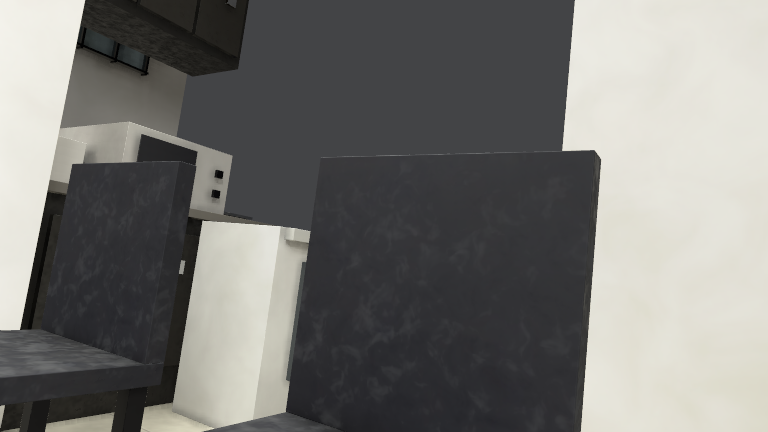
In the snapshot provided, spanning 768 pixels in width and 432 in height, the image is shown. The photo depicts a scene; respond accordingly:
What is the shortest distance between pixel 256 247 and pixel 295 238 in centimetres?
18.2

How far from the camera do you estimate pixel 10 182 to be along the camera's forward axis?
5.328 ft

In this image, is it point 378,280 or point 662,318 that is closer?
point 378,280

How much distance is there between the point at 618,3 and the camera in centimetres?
206.2

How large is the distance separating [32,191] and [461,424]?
162.3cm

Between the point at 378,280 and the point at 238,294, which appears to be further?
the point at 238,294

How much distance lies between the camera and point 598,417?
6.113ft

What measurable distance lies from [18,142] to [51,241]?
418mm

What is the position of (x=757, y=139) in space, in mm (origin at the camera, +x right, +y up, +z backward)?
(1271, 260, -1742)

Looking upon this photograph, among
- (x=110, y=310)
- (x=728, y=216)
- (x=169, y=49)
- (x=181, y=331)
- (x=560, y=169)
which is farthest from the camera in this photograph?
(x=169, y=49)

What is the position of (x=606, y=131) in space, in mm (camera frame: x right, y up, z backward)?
(873, 331, -2008)

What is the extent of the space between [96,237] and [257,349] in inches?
35.66

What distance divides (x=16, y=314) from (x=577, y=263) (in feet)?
5.774

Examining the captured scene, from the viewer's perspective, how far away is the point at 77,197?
4.565ft

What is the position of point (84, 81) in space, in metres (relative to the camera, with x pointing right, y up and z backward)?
(-1.923, 0.864, -3.287)

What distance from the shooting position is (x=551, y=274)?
696mm

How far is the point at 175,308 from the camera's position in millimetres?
2341

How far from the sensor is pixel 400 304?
2.663 ft

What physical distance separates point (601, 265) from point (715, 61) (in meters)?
0.838

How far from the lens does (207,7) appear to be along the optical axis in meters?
2.914

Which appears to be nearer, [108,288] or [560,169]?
[560,169]

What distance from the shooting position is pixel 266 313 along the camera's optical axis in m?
2.049

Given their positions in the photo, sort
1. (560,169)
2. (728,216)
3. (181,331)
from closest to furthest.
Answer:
(560,169), (728,216), (181,331)
